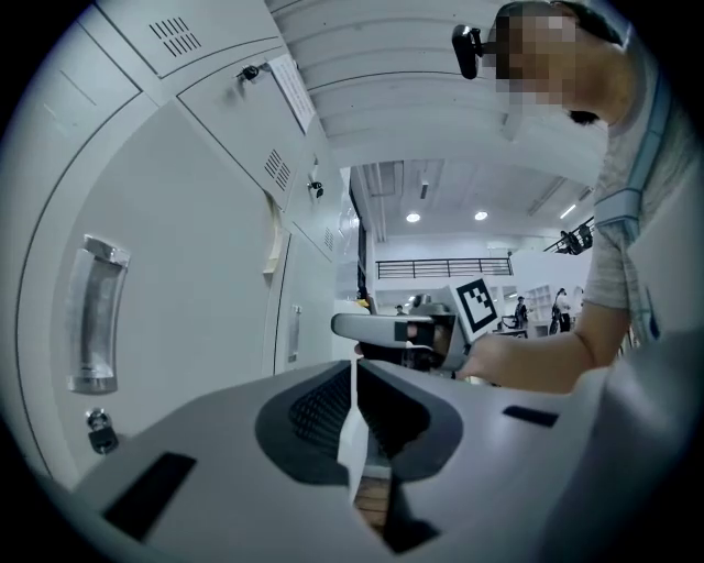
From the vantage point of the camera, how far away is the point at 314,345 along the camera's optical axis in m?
0.409

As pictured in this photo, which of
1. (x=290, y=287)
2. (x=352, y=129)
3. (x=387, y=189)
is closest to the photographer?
(x=290, y=287)

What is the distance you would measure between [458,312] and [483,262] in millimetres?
7224

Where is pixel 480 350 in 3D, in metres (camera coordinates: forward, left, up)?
(0.163, -0.153, -0.082)

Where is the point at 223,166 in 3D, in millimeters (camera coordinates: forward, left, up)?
(160, 171, 154)

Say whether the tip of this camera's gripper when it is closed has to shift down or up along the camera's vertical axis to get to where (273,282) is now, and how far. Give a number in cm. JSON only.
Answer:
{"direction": "up", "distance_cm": 5.3}

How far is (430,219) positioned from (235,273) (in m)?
6.320

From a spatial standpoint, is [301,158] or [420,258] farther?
[420,258]

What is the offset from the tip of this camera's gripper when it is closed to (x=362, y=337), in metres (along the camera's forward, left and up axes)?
(0.055, -0.002, -0.003)

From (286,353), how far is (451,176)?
529.6 centimetres

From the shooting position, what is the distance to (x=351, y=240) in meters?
0.964

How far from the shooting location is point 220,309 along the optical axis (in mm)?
171

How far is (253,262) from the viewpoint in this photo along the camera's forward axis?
229mm

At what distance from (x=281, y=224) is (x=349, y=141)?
5.097 ft

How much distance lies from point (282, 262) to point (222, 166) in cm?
18.7

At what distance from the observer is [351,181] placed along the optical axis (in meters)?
3.901

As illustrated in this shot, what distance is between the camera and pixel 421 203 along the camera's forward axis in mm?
4825

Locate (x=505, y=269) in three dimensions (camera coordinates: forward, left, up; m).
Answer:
(5.137, -5.964, 0.476)

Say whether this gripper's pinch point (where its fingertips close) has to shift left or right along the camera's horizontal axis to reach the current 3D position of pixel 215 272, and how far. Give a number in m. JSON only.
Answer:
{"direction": "left", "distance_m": 0.173}

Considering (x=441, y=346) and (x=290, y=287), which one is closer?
(x=441, y=346)

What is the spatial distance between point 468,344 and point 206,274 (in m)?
0.294

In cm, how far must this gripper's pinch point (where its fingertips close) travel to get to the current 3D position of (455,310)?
11.3

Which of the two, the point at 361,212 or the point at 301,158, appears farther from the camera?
the point at 361,212

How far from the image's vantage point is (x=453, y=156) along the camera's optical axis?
115.7cm

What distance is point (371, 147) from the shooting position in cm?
121.9

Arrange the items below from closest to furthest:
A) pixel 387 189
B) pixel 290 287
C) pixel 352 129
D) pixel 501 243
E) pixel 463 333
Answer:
pixel 463 333
pixel 290 287
pixel 352 129
pixel 387 189
pixel 501 243

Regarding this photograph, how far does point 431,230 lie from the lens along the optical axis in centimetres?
586.2
